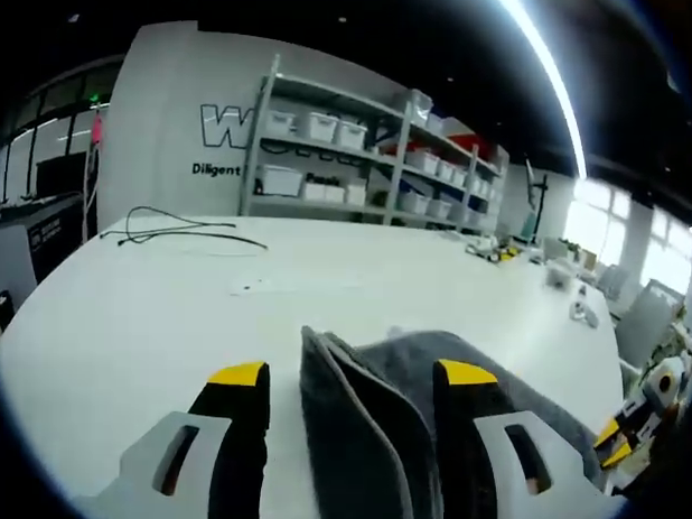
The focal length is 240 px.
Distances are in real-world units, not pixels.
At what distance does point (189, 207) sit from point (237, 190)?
24.93 inches

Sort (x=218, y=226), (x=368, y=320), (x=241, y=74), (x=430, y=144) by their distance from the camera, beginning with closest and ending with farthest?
1. (x=368, y=320)
2. (x=218, y=226)
3. (x=241, y=74)
4. (x=430, y=144)

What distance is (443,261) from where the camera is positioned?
770 millimetres

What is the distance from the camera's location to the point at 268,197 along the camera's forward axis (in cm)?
217.8

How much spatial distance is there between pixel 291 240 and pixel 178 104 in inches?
103.06

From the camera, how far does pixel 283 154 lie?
8.750 feet

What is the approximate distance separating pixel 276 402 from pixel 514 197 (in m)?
6.389

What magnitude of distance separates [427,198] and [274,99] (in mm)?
2513

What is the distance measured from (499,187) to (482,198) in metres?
0.794

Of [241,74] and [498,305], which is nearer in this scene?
[498,305]

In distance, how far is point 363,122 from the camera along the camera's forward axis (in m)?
2.912

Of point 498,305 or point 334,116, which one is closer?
point 498,305

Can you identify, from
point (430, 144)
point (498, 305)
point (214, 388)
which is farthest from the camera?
point (430, 144)

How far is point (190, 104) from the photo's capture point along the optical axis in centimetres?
182.5

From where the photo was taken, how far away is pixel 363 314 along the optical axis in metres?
0.365

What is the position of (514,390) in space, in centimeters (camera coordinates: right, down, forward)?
(20.6, 16.1, 20.3)

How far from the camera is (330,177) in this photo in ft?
10.115

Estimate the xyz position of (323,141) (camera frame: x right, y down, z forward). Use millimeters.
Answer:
(-224, -1131, 2083)

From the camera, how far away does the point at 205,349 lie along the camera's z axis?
0.724 feet

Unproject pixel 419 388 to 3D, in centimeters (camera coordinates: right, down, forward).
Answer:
(7.6, 13.4, 21.3)

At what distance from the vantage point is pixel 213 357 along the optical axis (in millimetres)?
214

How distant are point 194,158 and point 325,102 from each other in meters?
1.659
